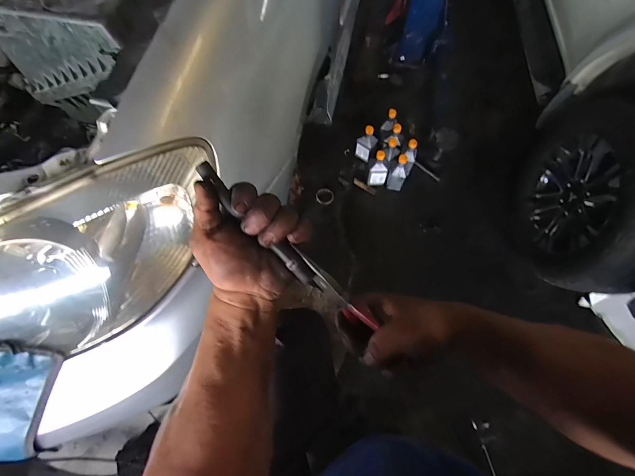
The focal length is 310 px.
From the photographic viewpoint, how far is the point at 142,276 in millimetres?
468

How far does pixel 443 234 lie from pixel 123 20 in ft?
5.518

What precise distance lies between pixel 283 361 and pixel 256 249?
1.186 feet

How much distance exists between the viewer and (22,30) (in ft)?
1.663

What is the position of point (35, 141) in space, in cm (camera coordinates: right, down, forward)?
(-68.7, -23.5, 74.8)

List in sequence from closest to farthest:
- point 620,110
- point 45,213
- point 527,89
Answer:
point 45,213, point 620,110, point 527,89

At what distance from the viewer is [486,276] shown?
163.5 cm

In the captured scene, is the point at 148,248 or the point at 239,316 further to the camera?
the point at 148,248

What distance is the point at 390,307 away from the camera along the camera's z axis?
0.310 meters

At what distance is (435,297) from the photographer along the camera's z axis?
1.832 m

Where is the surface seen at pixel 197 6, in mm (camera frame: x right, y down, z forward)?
(-179, -346, 458)

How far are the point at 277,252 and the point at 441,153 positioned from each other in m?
1.564

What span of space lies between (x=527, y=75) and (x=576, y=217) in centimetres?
97.7

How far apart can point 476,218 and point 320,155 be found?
2.983 feet

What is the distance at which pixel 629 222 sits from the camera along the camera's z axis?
1.011 meters

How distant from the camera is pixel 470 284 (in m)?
1.703

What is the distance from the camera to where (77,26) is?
0.481 m

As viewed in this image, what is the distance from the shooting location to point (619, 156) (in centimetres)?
103.7

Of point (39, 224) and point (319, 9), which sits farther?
point (319, 9)

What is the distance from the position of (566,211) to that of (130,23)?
1594 millimetres

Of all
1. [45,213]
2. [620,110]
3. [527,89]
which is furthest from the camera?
[527,89]

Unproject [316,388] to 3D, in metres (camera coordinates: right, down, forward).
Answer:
(-0.002, 0.278, 0.568)

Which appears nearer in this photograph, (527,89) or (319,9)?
(319,9)
